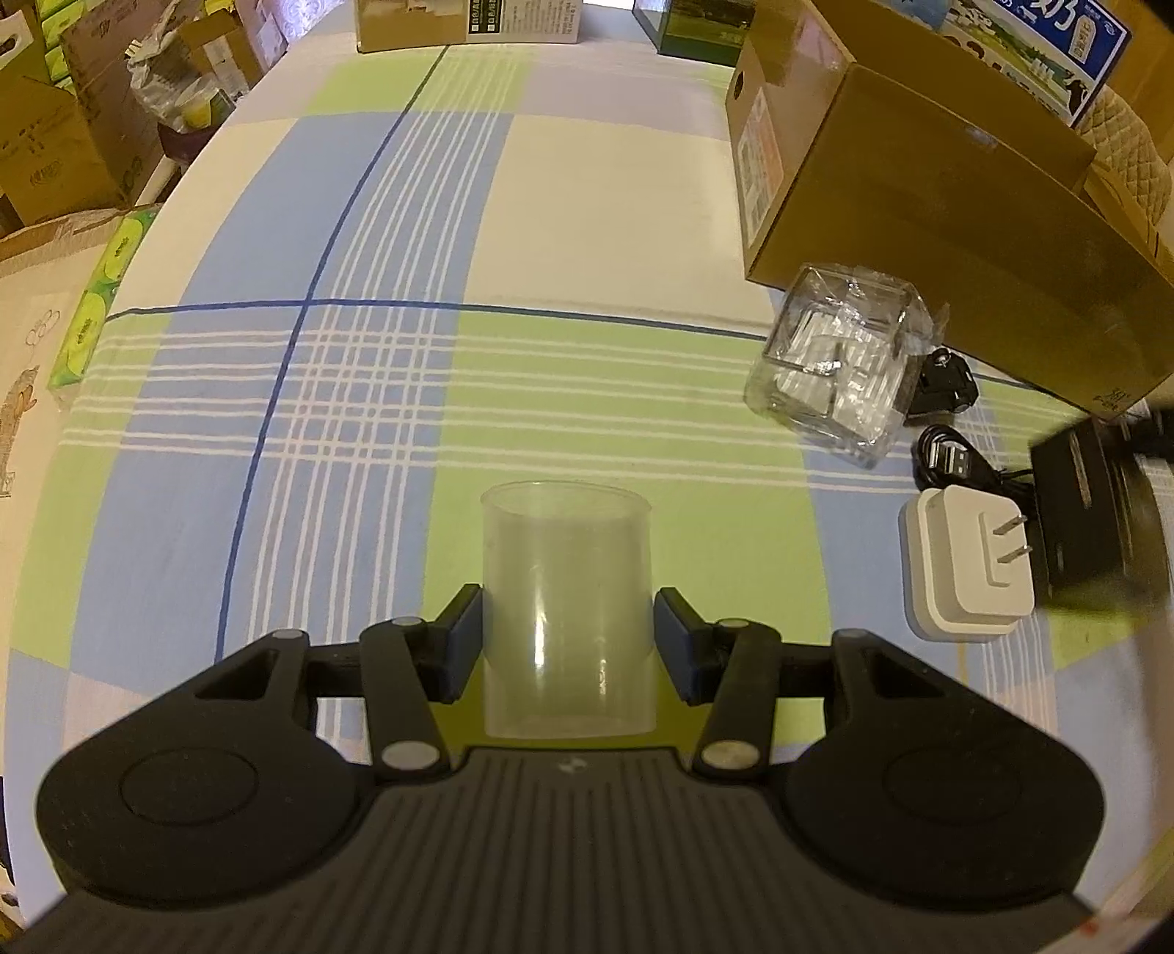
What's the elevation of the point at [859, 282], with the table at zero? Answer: approximately 39 mm
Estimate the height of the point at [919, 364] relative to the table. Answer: approximately 23 mm
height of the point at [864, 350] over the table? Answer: approximately 28 mm
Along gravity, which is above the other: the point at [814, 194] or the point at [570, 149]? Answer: the point at [814, 194]
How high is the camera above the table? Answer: approximately 180 mm
